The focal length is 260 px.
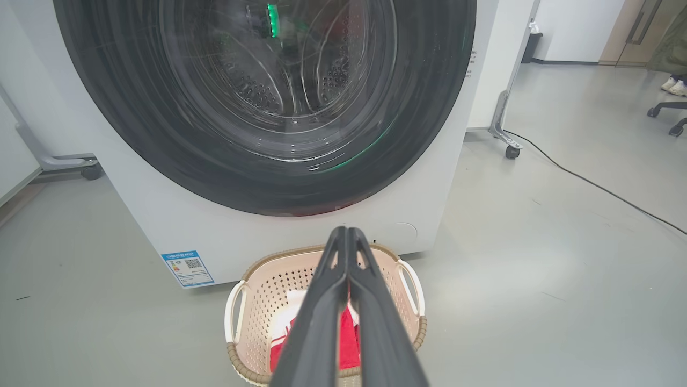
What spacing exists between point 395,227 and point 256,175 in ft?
1.03

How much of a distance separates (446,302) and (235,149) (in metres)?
0.56

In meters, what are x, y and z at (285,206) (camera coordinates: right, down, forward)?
(-0.096, 0.001, 0.430)

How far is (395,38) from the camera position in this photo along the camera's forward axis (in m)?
0.34

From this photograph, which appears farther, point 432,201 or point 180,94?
point 432,201

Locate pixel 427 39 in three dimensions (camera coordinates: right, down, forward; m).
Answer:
(0.103, -0.205, 0.318)

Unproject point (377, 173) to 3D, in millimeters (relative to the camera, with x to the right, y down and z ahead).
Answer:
(53, -51, 411)

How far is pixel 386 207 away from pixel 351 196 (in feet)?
0.37

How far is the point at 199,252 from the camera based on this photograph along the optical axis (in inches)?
20.38

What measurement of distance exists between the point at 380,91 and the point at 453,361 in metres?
0.52

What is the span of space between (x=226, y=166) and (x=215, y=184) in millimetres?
34

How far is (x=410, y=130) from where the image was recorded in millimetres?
376

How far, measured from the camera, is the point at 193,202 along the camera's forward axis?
0.44m

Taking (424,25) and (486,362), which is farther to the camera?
(486,362)

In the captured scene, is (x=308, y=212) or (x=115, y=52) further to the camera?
(x=308, y=212)

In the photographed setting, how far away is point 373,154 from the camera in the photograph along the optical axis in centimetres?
39.4

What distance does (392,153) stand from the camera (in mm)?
393

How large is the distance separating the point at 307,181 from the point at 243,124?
12.6 centimetres

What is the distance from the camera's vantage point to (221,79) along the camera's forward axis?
365mm

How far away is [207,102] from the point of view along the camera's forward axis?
0.36 m

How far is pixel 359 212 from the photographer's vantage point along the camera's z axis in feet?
1.70
